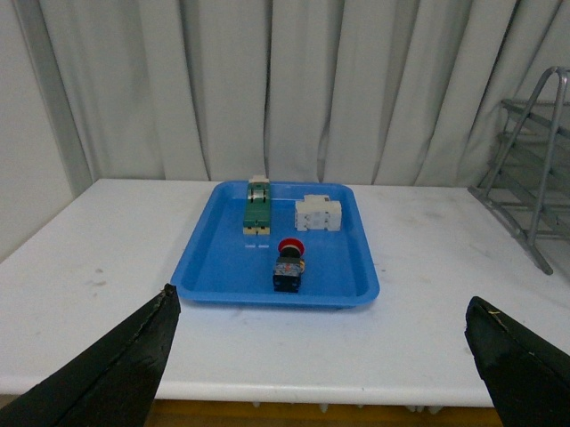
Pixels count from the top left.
(1) Please report the left/right offset of the blue tray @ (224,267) from the gripper. [centimetres] Format: JSON Positive means left.
Solution: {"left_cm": 9.7}
